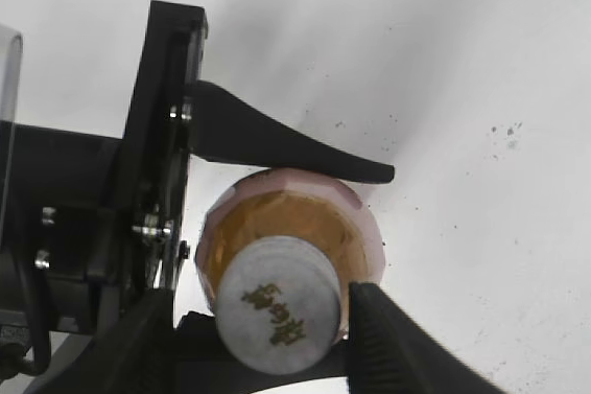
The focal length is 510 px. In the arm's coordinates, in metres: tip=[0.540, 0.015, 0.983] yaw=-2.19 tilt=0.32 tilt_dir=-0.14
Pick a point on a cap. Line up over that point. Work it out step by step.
Cap: at (280, 311)
Spot straight below the gripper: (261, 326)
Error right in the image ≈ 0.006 m
Error up in the image ≈ 0.007 m
Image right, in the arm's axes = (cos(yaw), sin(yaw)) = (cos(-2.19), sin(-2.19)) = (-0.580, -0.814)
Image up, in the arm's axes = (-sin(yaw), cos(yaw)) = (0.814, -0.580)
Move = error right × image right + error up × image up = 0.006 × (-0.580, -0.814) + 0.007 × (0.814, -0.580) = (0.002, -0.009) m
Target = tip + move = (0.540, 0.015) + (0.002, -0.009) = (0.542, 0.006) m
Length of the move = √(0.002² + (-0.009)²) = 0.009 m
Lined up before the move (within 0.02 m)? 0.009 < 0.02, so yes
